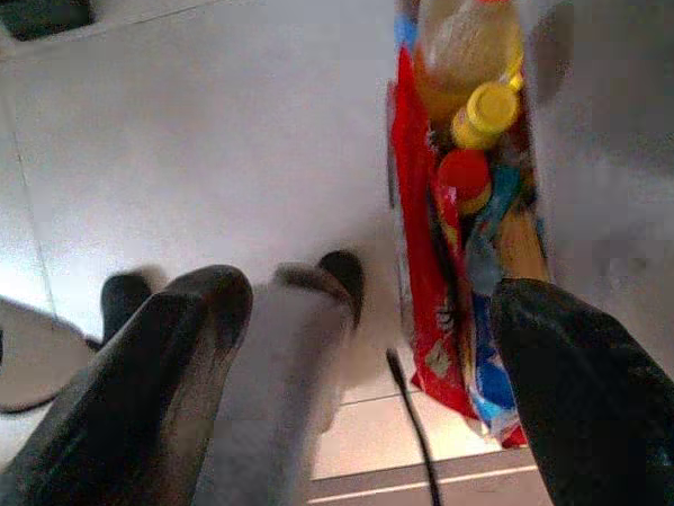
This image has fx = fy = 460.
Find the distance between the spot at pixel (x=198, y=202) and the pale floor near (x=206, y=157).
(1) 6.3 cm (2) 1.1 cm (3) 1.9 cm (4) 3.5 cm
(1)
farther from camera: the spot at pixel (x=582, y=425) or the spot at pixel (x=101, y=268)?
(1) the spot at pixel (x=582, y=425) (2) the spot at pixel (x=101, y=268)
(2)
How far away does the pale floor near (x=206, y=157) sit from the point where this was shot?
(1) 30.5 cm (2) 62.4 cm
(2)
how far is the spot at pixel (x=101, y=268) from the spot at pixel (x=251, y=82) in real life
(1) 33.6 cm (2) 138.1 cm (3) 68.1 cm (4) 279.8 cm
(1)
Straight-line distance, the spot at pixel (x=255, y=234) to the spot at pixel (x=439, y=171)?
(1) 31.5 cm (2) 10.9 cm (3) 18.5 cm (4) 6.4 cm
(1)
